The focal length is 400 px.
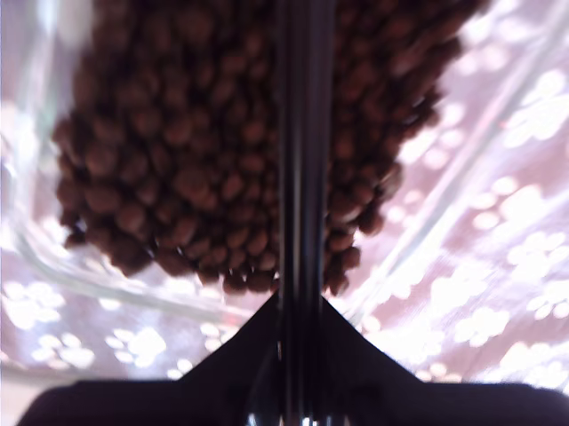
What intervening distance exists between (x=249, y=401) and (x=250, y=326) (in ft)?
0.101

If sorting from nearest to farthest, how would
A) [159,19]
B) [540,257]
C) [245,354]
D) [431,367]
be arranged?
[245,354] < [159,19] < [540,257] < [431,367]

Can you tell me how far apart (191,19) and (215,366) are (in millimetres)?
90

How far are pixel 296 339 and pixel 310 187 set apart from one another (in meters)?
0.035

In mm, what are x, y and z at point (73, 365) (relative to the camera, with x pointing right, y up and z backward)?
(-127, -88, -237)

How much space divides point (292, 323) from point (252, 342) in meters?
0.012

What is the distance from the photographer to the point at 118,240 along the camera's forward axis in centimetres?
12.9

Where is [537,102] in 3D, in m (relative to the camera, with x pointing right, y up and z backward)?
(0.105, 0.048, -0.172)

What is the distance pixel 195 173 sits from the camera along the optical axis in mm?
122

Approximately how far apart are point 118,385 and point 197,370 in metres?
0.025

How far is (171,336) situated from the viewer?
0.229 m

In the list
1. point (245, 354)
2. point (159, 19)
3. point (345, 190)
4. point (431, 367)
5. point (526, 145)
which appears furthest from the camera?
point (431, 367)

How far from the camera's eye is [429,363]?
0.261 meters

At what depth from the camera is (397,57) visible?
120 millimetres

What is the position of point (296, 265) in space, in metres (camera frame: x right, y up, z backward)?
(0.001, -0.010, -0.079)

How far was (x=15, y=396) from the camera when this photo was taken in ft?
0.779

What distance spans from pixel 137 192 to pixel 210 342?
13.8 centimetres

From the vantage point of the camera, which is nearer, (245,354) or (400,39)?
(245,354)

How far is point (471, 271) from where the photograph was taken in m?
0.220

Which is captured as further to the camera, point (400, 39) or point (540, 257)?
point (540, 257)

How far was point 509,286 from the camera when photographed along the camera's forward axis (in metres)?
0.228

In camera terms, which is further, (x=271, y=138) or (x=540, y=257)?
(x=540, y=257)

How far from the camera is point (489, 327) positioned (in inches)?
9.69
